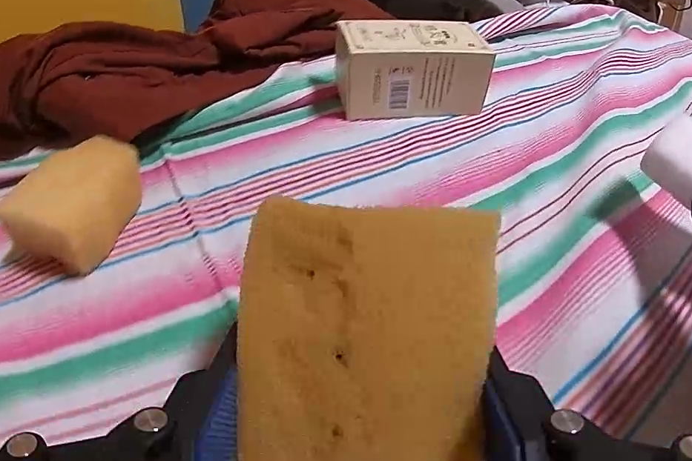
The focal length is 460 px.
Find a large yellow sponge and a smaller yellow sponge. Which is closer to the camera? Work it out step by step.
Large yellow sponge: at (367, 342), depth: about 9.5 cm
Smaller yellow sponge: at (70, 212), depth: about 16.8 cm
Depths: 9.5 < 16.8
Closer to the camera: large yellow sponge
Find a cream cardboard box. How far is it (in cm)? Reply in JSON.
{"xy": [414, 71], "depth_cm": 27.8}
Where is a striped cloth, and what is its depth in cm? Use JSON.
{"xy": [590, 107], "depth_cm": 32.0}
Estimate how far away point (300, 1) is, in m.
0.55
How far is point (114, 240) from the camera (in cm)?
19.7
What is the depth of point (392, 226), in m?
0.11
